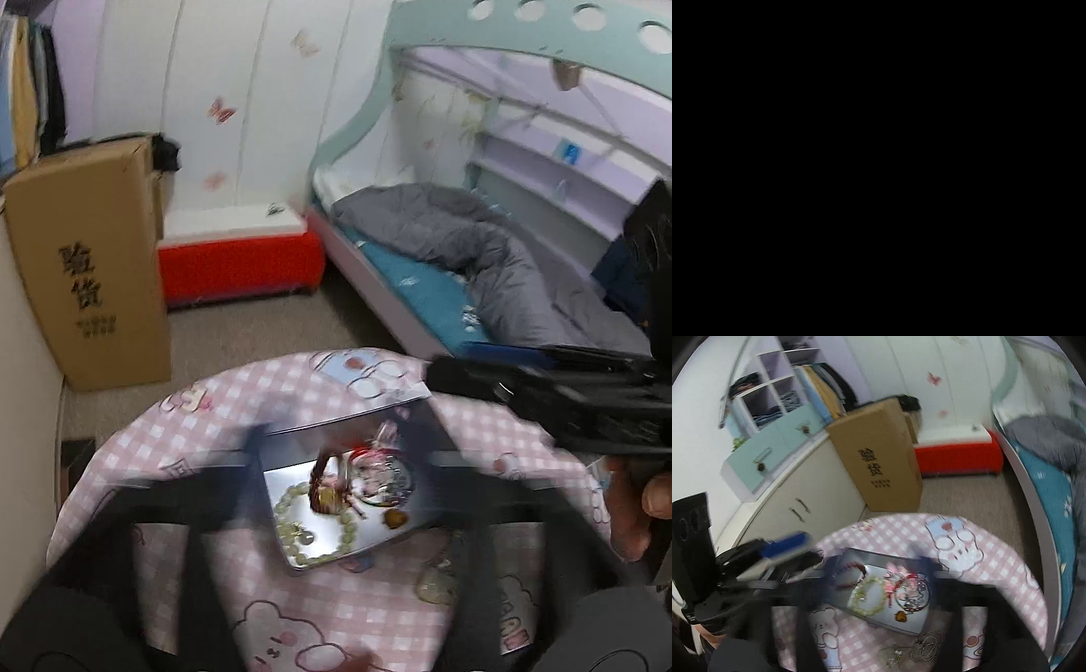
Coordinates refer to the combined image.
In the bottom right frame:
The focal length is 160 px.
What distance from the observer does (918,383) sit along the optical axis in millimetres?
1082

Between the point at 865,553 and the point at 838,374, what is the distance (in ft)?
4.874

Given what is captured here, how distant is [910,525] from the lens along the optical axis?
0.310 metres

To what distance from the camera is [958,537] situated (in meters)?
0.247

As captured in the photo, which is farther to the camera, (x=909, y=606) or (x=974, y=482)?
(x=974, y=482)

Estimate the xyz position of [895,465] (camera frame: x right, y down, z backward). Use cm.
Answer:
(11.1, -25.4, -102.3)

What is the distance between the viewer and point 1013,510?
34.44 inches

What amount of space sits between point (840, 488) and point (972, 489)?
41.72 inches

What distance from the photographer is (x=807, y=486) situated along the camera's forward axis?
0.868 metres

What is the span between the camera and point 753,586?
8.0cm

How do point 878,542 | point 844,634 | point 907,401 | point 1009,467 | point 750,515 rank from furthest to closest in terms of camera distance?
point 1009,467 > point 907,401 > point 750,515 > point 878,542 > point 844,634

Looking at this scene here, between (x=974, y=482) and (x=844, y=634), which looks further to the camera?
(x=974, y=482)

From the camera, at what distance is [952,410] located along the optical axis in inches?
45.78

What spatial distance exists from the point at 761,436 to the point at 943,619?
3.392 feet

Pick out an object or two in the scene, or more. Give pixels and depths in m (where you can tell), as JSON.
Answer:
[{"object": "pale green bead bracelet", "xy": [868, 591]}, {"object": "round pink checked table", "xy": [905, 527], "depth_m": 0.314}, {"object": "grey metal box", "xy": [868, 555], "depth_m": 0.232}]

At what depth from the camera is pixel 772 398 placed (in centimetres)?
68.9

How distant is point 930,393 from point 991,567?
4.798ft

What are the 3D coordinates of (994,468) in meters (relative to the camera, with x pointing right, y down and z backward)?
(1.000, -0.306, -1.092)
